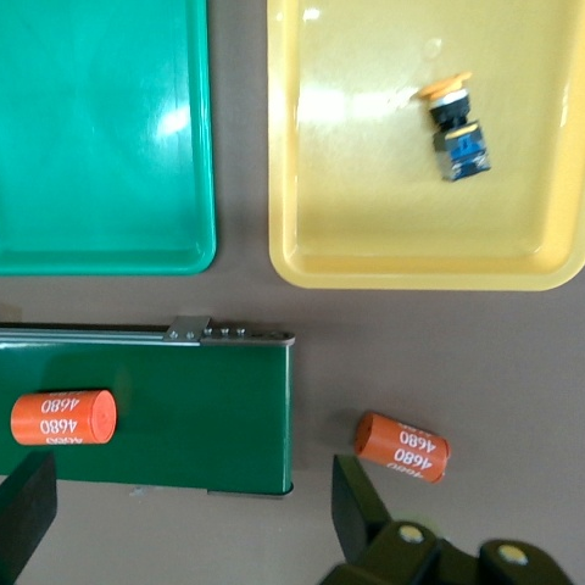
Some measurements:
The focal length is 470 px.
Q: Which side of the image, right or left, is farther from the green tray at pixel [76, 100]?
A: right
Q: If this photo were flipped vertically, which side would the green tray at pixel [76, 100] be on, right or left?
A: left
